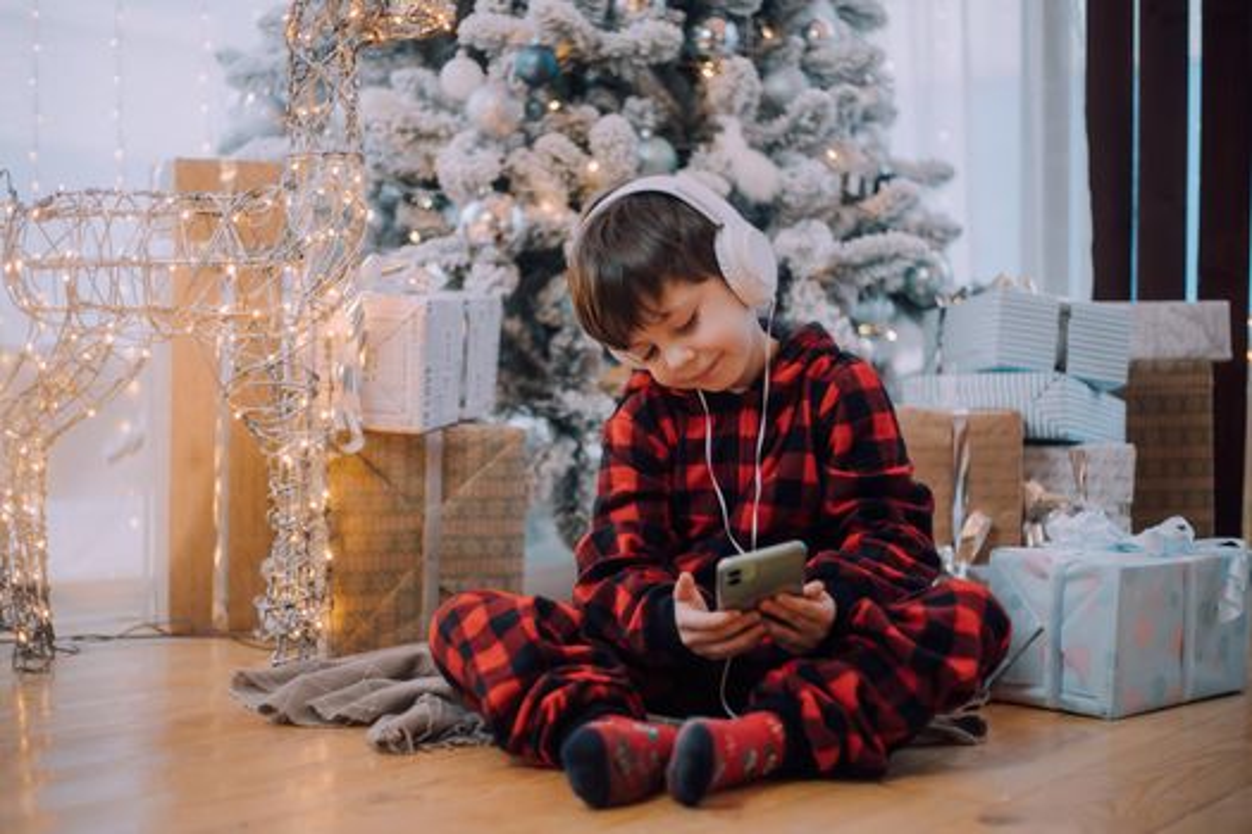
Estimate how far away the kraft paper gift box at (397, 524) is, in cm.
215.8
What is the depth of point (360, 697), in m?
1.702
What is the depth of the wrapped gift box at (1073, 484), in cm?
236.1
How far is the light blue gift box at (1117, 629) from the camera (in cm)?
180.7
